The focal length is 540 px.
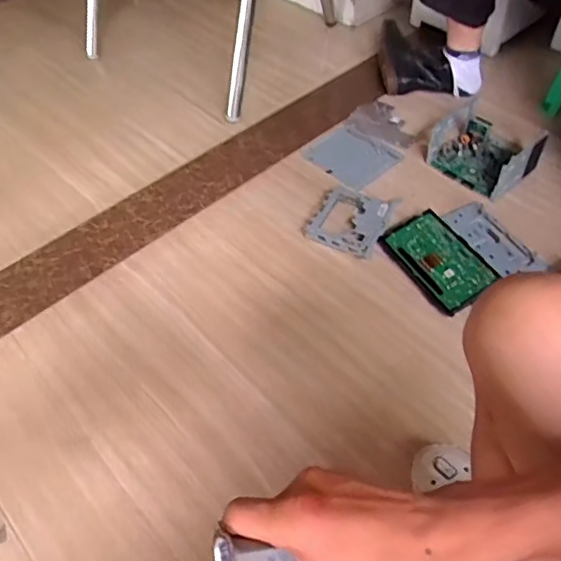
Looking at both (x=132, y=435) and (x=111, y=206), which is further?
(x=111, y=206)

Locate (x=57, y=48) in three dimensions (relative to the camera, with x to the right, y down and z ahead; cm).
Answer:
(-66.3, -69.0, 160.3)

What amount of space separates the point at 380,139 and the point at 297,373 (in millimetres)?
598

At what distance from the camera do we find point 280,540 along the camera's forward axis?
0.293 meters

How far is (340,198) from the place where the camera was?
107.7 centimetres

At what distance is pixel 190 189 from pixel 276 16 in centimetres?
61.4

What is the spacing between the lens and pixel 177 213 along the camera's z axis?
1.110 meters

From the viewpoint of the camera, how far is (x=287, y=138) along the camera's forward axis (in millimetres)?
1247

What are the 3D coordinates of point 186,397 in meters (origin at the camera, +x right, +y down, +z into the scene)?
(-0.148, 0.184, 0.849)

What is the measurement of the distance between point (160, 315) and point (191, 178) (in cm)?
36.7

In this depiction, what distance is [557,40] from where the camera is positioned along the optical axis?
127.9cm

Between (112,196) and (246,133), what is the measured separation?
34.5 centimetres

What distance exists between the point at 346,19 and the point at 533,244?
833mm

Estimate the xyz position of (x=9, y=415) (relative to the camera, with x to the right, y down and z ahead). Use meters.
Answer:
(-0.421, 0.210, 0.838)

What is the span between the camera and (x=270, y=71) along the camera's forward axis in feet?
4.906

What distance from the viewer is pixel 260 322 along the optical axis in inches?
36.50

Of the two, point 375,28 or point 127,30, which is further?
point 127,30

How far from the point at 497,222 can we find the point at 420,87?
411 millimetres

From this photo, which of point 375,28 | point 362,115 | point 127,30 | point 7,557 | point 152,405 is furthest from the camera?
point 127,30

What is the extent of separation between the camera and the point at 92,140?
129.1 centimetres

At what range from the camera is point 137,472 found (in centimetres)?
77.3

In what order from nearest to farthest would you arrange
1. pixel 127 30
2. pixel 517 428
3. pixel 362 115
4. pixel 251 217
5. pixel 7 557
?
pixel 517 428 < pixel 7 557 < pixel 251 217 < pixel 362 115 < pixel 127 30

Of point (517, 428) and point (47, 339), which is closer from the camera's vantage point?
point (517, 428)
